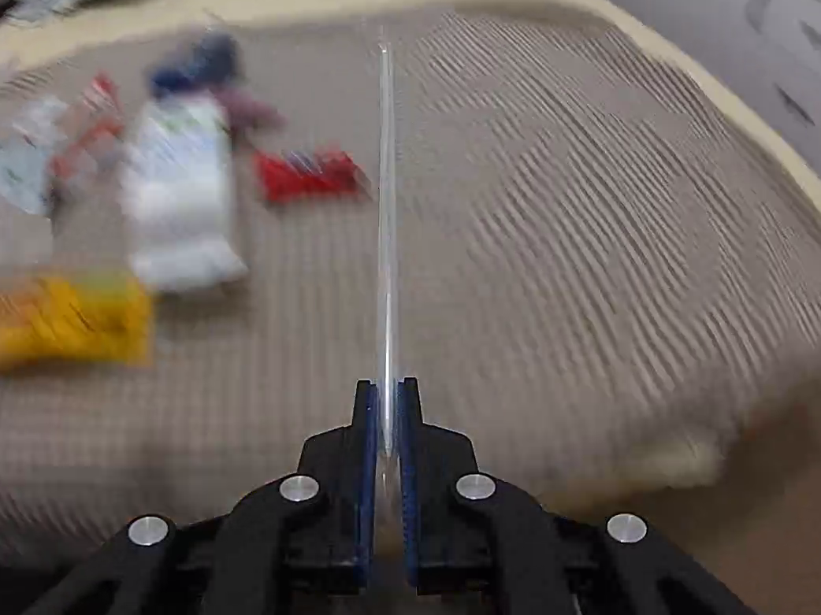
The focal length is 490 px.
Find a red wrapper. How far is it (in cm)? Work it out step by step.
Location: (307, 174)
Edges: (260, 179), (358, 168)
Apparent span = sqrt((358 - 260)**2 + (179 - 168)**2) = 99 px
Actual span ~ 9.4 cm
Distance from the camera = focal length * actual span / apparent span = 490 * 9.4 / 99 = 46.5 cm
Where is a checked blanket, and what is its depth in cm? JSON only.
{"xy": [588, 220], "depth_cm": 42.0}
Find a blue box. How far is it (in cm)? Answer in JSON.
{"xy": [198, 63], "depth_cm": 54.7}
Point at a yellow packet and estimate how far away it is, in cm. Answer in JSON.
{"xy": [67, 320], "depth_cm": 29.1}
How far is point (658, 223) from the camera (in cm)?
42.5
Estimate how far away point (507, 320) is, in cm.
34.1
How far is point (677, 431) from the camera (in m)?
0.321
